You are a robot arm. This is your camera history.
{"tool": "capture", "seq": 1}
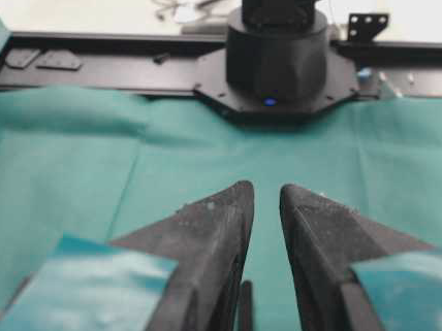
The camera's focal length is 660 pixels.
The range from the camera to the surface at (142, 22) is 186.8cm.
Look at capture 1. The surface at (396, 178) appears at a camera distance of 67.6cm.
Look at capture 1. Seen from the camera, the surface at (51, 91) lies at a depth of 79.1cm.
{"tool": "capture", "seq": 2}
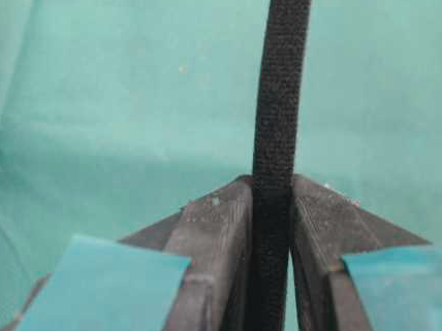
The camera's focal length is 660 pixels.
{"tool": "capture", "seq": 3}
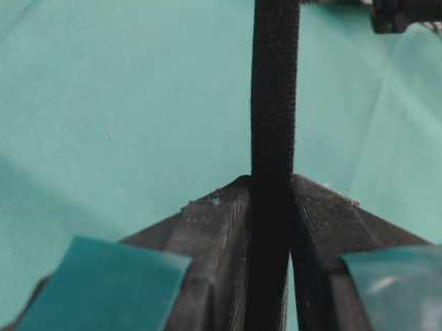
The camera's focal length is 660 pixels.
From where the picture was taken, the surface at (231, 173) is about 41.8cm away.
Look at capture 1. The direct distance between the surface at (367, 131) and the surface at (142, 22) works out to 123.0cm.
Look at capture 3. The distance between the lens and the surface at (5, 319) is 30.4cm.
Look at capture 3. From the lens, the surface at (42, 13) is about 39.7cm away.
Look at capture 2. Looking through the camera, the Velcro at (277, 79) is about 14.1cm away.
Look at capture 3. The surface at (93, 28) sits 41.3cm from the camera.
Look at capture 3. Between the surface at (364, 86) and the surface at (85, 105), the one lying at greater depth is the surface at (364, 86).
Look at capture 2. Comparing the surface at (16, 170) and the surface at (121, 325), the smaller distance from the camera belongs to the surface at (121, 325).
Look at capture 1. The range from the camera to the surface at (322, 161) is 70.5cm.
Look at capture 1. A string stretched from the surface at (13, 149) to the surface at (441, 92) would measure 54.0cm.
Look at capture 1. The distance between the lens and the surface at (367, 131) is 76.1cm.
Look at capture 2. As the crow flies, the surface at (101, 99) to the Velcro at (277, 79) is 20.9cm.
